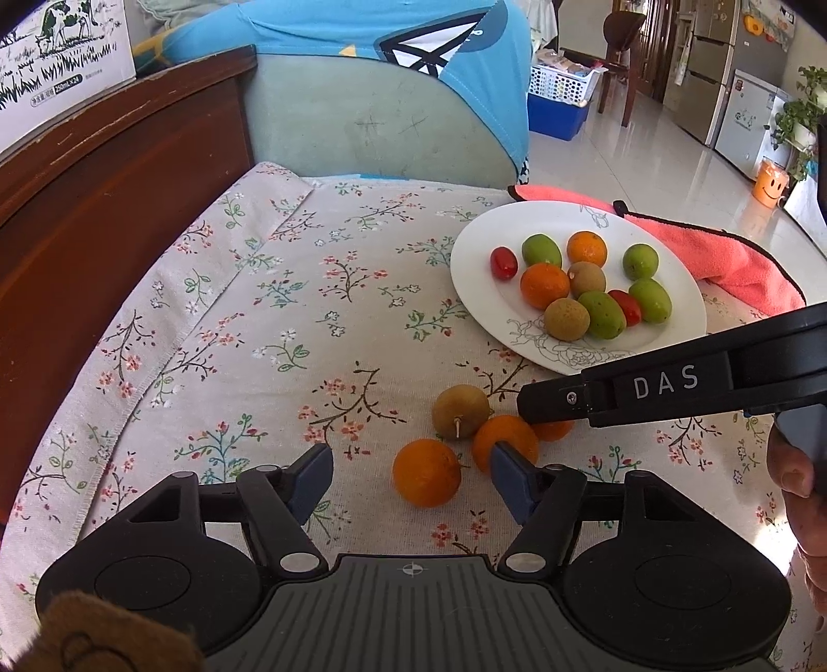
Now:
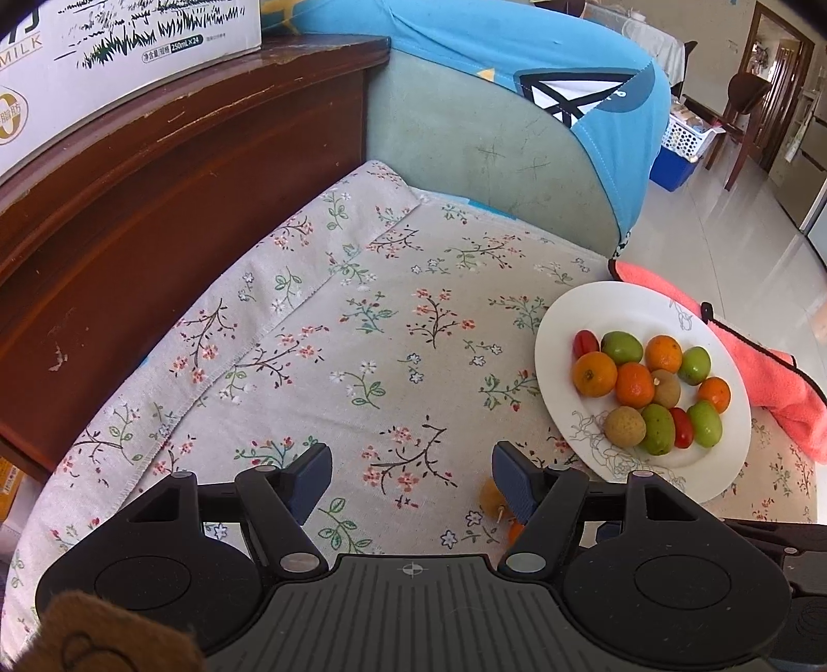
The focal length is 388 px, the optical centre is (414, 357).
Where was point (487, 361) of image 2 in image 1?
[407, 300]
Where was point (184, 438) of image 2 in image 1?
[125, 455]
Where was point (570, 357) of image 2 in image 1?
[490, 274]
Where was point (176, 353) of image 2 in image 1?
[100, 369]
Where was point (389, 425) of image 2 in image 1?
[320, 380]
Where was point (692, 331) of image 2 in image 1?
[610, 227]
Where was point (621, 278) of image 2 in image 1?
[523, 198]
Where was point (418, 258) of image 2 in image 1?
[320, 233]
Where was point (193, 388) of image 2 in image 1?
[123, 404]
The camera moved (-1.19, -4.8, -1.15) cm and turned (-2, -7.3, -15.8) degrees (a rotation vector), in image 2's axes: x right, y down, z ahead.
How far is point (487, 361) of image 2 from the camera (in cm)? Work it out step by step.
Same point in image 1: (407, 300)
Lens distortion: small
Corrected for the turn = (407, 300) rotated by (2, 7.3, 15.8) degrees = (474, 293)
Shift in y = 293 - 361 = -68 px
Pixels from centre = 293 - 357 = -64 px
Depth = (focal length * move down - pixels from centre * move ahead) / shift = (388 * (-4.8) - (-64) * (-1.15)) / (-68) = (-1862.4 - 73.6) / (-68) = -1936 / (-68) = 28.5 cm
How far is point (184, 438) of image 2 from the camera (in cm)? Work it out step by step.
Same point in image 1: (125, 455)
Lens distortion: too large to triangulate
Depth by eye: about 22.2 cm
